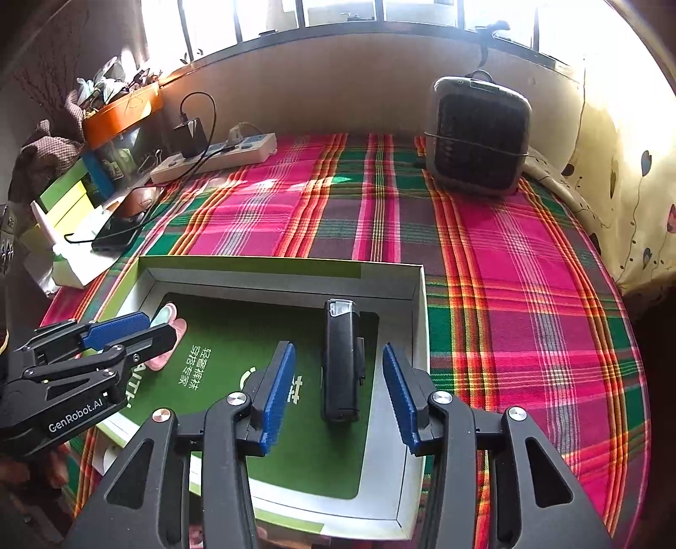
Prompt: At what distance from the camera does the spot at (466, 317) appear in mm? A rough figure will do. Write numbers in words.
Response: One hundred sixty-five millimetres

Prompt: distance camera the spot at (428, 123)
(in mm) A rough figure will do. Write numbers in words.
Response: Two hundred forty millimetres

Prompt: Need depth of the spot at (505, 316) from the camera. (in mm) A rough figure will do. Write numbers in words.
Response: One hundred sixty-one millimetres

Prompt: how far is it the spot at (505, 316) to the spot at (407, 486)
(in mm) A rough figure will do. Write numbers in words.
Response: One hundred thirty-four millimetres

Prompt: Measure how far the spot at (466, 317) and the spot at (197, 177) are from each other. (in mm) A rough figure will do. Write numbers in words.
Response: Four hundred twenty-nine millimetres

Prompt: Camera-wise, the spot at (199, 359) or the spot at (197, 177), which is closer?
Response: The spot at (199, 359)

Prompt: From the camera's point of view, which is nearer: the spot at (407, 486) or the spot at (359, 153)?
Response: The spot at (407, 486)

